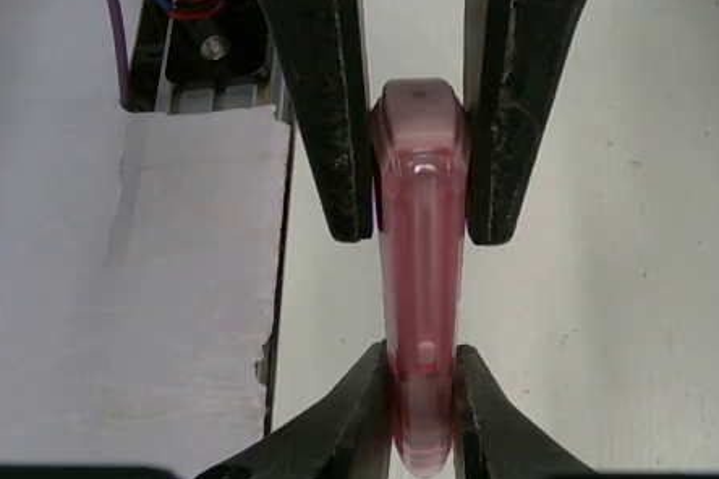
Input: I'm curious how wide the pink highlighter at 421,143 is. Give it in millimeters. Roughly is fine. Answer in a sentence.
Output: The width across the pink highlighter at 421,143 works out to 12 millimeters.
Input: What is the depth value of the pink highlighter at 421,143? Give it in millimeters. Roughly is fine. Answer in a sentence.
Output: The range from the camera to the pink highlighter at 421,143 is 84 millimeters.
